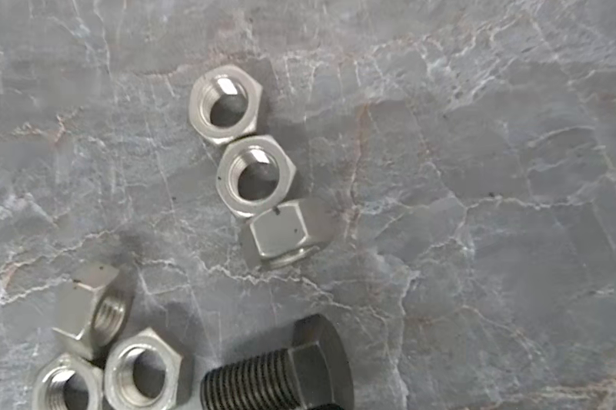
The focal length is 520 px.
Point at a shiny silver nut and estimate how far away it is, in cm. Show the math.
Location: (224, 93)
Opposite edges: (221, 145), (228, 64)
Size in pixels = sqrt((228 - 221)^2 + (145 - 64)^2) = 81 px
True size ≈ 2.6 cm
Depth = focal length * true size / size in pixels = 520 * 2.6 / 81 = 16.7 cm
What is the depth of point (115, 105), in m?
0.193
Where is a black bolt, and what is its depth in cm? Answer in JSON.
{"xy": [291, 378], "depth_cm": 13.6}
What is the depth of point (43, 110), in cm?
20.2
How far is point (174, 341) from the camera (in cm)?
16.7
